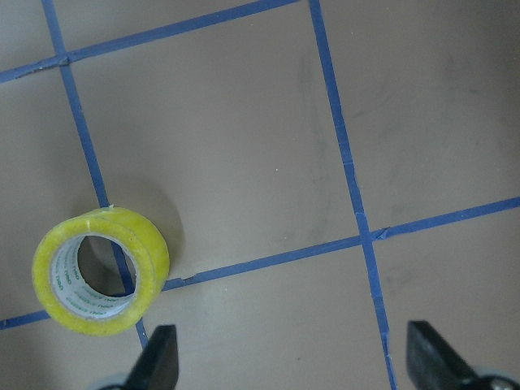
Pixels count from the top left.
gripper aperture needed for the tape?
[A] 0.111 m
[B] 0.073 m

[A] 0.111 m

